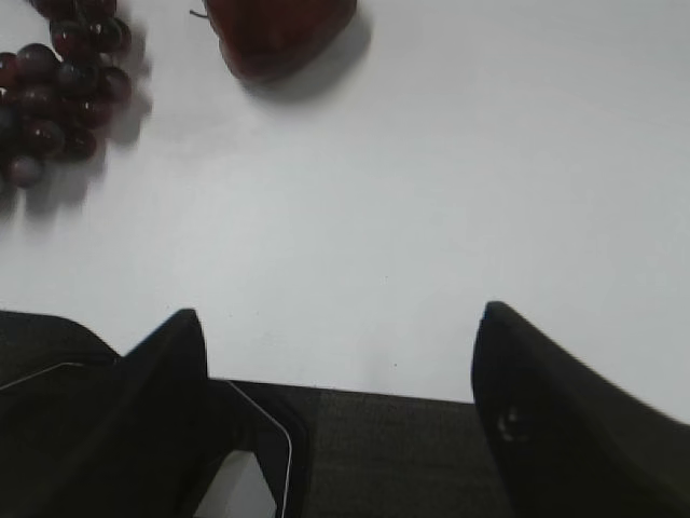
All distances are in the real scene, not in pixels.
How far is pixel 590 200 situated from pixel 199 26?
242 millimetres

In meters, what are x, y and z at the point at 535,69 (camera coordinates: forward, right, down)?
(0.305, 0.108, -0.097)

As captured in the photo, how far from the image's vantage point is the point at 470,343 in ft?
0.922

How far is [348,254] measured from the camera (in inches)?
11.37

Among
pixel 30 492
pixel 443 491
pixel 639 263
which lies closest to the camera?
pixel 30 492

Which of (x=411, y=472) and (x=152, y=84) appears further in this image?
(x=411, y=472)

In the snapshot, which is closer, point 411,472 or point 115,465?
point 115,465

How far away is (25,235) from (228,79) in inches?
5.50

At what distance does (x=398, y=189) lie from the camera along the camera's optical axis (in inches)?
11.60

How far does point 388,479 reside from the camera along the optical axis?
1032 mm

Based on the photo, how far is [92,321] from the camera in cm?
28.2

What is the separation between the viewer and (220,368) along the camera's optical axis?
279 millimetres

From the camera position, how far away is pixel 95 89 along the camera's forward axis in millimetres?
267

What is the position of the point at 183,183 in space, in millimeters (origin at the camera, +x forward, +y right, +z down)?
(294, -91, -31)

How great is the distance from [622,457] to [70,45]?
0.932 ft

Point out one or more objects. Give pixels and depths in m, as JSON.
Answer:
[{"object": "red apple", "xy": [281, 32], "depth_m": 0.249}]

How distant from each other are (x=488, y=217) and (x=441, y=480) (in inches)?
35.04

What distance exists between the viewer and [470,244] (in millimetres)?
290
